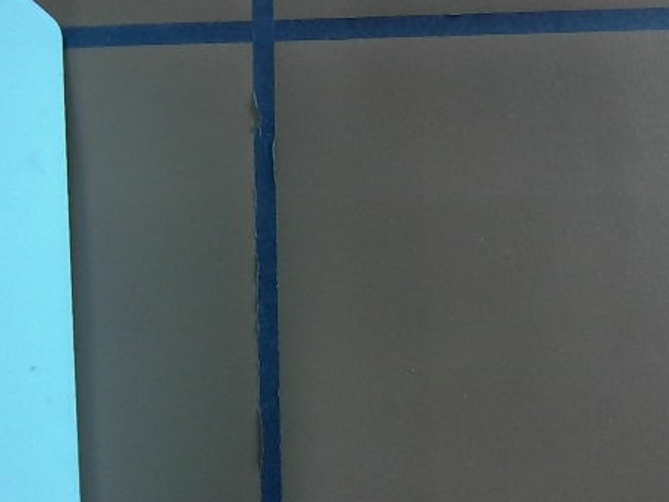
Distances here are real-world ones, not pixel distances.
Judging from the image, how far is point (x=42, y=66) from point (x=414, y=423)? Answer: Approximately 9.1 inches.
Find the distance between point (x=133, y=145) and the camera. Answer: Close to 13.2 inches.
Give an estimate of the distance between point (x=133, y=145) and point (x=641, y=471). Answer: Estimated: 11.2 inches.
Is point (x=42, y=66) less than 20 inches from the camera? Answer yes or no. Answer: Yes
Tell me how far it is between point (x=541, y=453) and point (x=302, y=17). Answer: They're about 9.2 inches apart.
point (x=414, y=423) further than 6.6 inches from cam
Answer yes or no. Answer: Yes
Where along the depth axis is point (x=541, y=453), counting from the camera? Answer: It's about 12.7 inches away.
